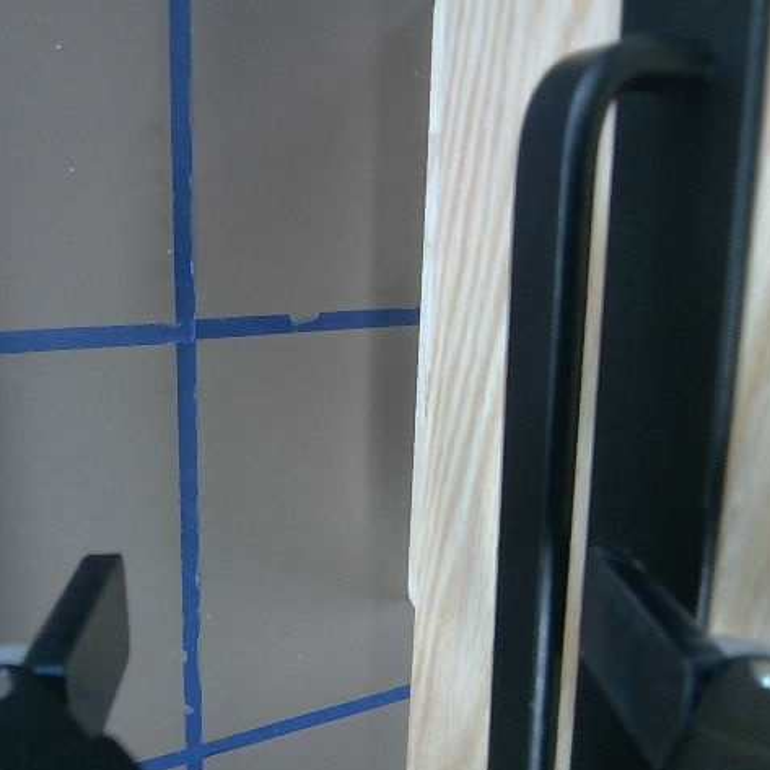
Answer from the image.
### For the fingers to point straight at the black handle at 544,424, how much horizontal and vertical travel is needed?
Jog 29 millimetres to the right and 39 millimetres up.

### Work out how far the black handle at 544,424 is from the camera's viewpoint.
Around 123 millimetres.

